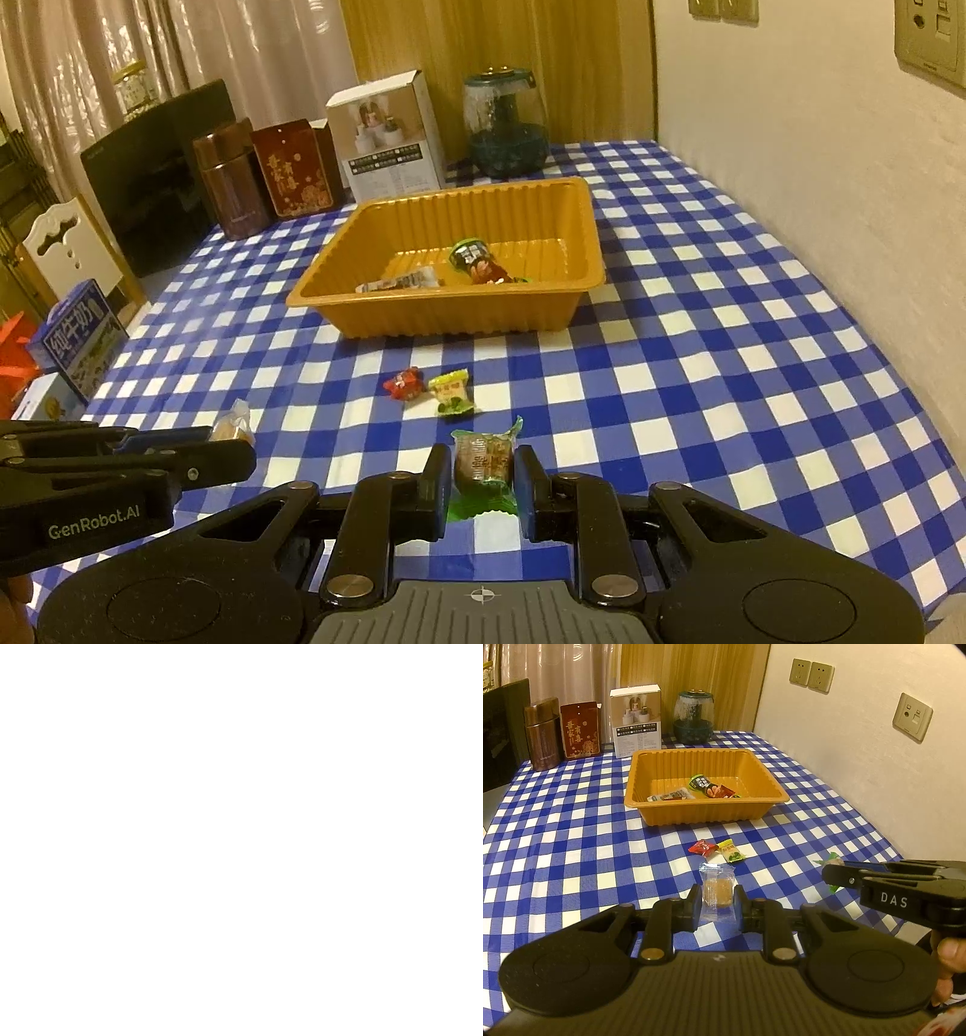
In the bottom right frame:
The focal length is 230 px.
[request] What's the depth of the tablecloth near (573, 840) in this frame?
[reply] It's roughly 12.7 inches from the lens.
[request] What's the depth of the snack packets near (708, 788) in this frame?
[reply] It's roughly 17.4 inches from the lens.
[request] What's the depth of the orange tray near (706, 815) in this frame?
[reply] It's roughly 14.9 inches from the lens.
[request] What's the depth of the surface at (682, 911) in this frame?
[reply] It's roughly 3.8 inches from the lens.
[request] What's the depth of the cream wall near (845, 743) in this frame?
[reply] It's roughly 19.1 inches from the lens.
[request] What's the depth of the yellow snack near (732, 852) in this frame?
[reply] It's roughly 13.3 inches from the lens.
